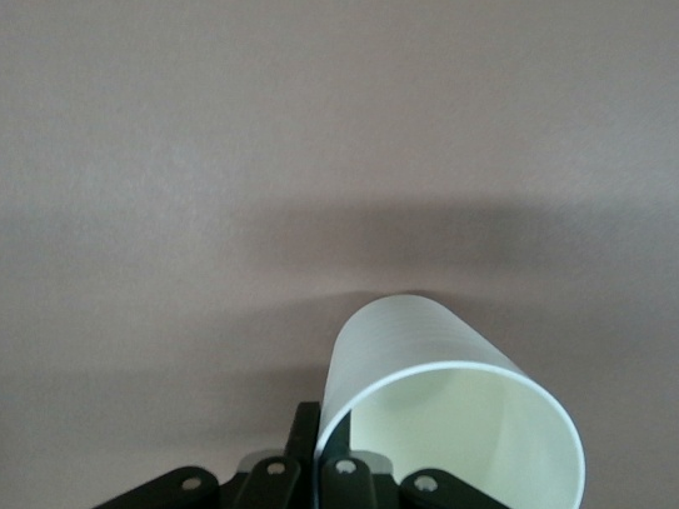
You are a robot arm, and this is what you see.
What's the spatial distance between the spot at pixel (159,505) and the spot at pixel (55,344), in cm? approx. 14.2 cm
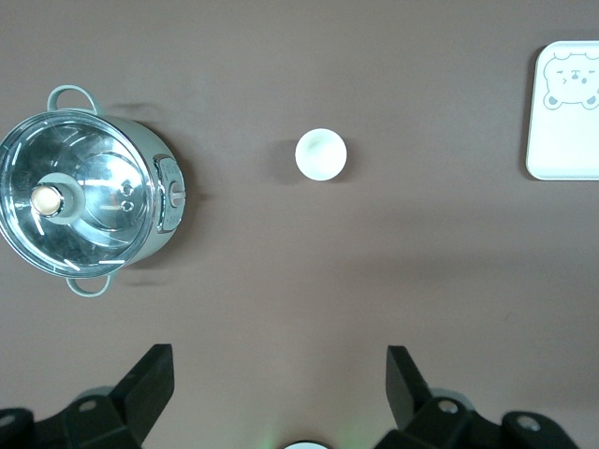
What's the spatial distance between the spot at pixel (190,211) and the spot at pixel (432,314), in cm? approx. 48.1 cm
